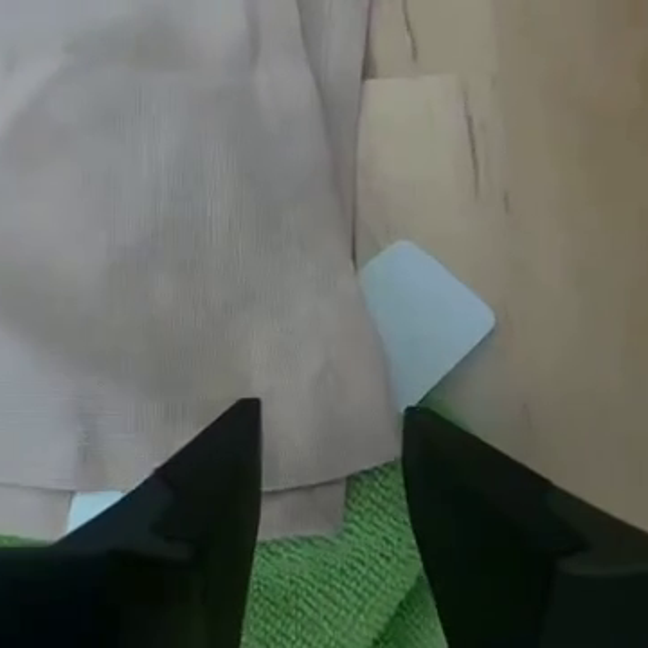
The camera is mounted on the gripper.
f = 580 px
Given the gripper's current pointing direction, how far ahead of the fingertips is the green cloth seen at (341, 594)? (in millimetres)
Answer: 11 millimetres
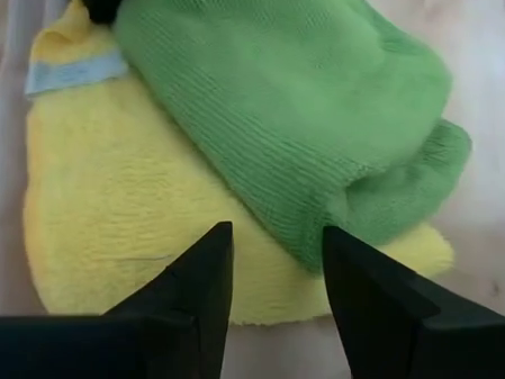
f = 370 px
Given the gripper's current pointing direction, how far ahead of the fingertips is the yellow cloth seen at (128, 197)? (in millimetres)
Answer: 17 millimetres
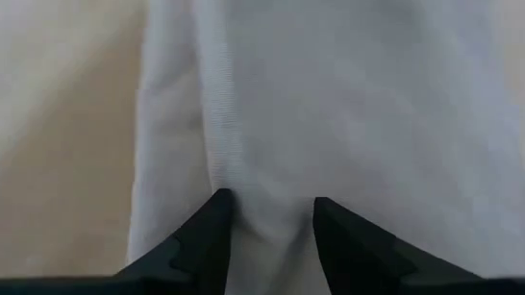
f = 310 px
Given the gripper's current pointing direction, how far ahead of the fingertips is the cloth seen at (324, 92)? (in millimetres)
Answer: 25 millimetres
